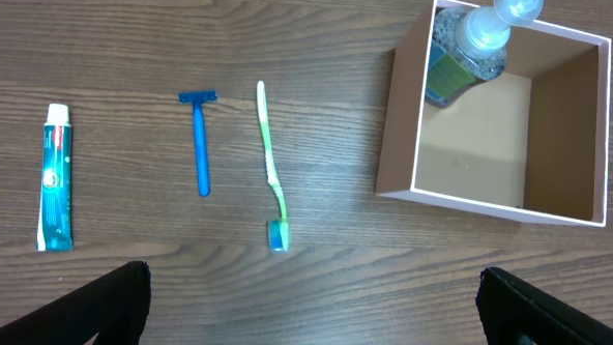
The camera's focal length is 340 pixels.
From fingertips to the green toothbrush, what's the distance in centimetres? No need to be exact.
26 centimetres.
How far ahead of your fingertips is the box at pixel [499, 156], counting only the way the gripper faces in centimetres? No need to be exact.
30 centimetres.
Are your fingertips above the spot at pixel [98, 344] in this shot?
Yes.
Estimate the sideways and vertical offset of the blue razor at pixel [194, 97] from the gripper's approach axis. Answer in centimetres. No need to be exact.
Left by 13 centimetres / down by 3 centimetres.
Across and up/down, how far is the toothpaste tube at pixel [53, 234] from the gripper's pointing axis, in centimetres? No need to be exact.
Left by 26 centimetres / down by 14 centimetres.
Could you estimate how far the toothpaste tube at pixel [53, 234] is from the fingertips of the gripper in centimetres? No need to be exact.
35 centimetres.
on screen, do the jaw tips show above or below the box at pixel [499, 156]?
Below.
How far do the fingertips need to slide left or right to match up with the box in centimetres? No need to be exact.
Right by 23 centimetres.
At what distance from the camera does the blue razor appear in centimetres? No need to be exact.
37 centimetres.
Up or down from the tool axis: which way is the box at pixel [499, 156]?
Down.
